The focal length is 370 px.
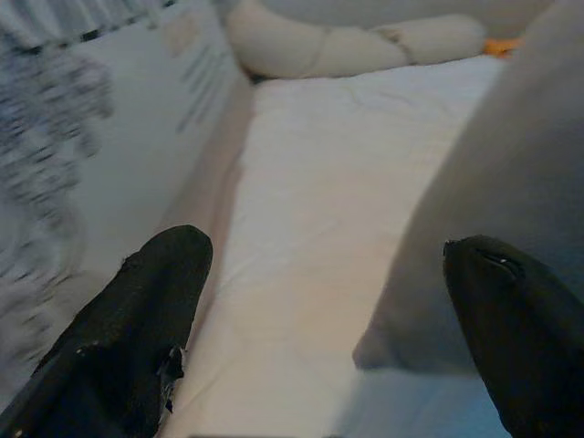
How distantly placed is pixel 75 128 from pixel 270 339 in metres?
0.24

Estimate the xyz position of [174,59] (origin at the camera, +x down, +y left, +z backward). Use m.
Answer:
(-0.222, 0.164, -0.512)

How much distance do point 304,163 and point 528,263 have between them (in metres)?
0.56

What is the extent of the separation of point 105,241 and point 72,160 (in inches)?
2.57

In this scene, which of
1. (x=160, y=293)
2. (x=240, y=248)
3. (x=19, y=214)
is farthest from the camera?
(x=240, y=248)

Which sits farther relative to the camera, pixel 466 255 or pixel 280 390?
pixel 280 390

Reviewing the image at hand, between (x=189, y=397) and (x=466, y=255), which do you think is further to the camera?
(x=189, y=397)

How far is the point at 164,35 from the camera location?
500 mm

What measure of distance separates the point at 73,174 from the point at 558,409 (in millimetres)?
302

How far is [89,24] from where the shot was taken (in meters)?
0.34

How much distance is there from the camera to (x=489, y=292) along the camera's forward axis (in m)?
0.08

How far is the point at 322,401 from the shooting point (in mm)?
303

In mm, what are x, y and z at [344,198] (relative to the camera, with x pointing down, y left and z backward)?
(-33, -72, -542)

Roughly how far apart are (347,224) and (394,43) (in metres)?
0.74

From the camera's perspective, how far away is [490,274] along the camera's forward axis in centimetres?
8.2

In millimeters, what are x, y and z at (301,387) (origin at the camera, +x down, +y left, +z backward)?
(138, -6, -312)

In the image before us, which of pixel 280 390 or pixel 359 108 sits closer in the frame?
pixel 280 390

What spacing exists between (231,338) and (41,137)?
0.741ft

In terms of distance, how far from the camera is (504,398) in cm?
7.5

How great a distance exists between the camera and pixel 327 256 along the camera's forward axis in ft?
1.45

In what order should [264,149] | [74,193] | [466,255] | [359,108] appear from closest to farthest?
[466,255] → [74,193] → [264,149] → [359,108]

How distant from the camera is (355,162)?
626mm

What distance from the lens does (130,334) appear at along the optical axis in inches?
2.43
